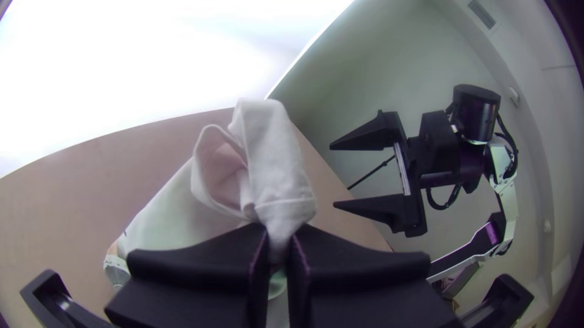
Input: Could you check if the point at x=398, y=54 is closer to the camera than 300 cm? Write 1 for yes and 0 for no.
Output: 1
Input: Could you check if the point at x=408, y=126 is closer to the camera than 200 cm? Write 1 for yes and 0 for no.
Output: 1
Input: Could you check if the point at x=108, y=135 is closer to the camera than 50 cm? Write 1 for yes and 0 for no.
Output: 1
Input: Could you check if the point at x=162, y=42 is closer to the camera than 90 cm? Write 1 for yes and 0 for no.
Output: 1
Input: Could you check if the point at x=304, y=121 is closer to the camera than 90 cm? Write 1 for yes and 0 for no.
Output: 0
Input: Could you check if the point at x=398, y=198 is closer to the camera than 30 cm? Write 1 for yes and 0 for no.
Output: 1
